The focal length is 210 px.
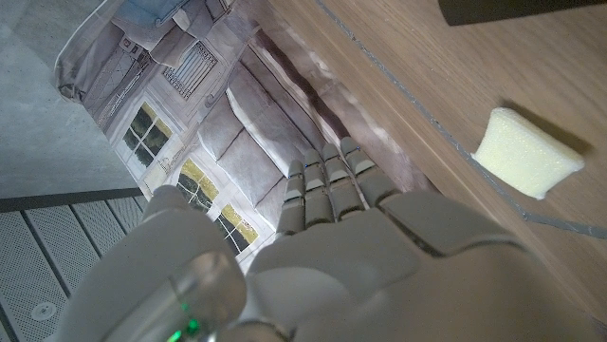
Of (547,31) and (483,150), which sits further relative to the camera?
(483,150)

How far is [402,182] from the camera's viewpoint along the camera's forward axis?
60.9 cm

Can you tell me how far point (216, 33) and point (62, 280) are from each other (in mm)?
1316

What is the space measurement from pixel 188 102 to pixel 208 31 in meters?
0.24

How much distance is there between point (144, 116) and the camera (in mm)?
832

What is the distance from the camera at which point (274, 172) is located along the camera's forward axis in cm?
64.7

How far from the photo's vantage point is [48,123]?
96.9 cm

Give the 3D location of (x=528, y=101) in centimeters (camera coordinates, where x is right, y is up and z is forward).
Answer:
(20.4, 6.1, 18.8)

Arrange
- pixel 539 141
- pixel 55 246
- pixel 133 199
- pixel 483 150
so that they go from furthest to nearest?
pixel 133 199 > pixel 55 246 > pixel 483 150 > pixel 539 141

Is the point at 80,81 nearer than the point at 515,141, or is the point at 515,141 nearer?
the point at 515,141

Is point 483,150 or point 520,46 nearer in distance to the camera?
point 520,46

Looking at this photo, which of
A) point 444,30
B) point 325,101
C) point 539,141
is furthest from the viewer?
point 325,101

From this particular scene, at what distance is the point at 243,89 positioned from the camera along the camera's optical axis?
0.66 meters

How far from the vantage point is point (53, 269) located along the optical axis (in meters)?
1.05

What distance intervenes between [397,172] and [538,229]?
32.1cm

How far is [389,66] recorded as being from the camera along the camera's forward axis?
349 mm

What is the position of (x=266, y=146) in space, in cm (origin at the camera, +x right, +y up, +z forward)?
(-9.7, 8.1, 64.5)

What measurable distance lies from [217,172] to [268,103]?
26.5 centimetres

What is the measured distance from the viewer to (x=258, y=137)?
2.124ft

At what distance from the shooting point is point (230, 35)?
73.1cm

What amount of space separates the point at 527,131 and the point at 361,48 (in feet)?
0.91

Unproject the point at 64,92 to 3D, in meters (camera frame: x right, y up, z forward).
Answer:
(-0.996, 0.324, 0.902)

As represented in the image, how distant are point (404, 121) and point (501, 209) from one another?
0.22 meters
